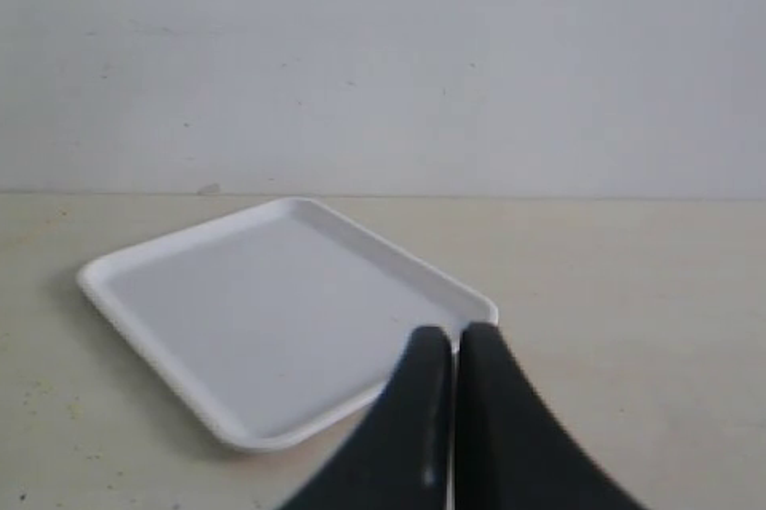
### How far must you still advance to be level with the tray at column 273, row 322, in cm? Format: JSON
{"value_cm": 35.2}

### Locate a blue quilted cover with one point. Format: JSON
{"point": null}

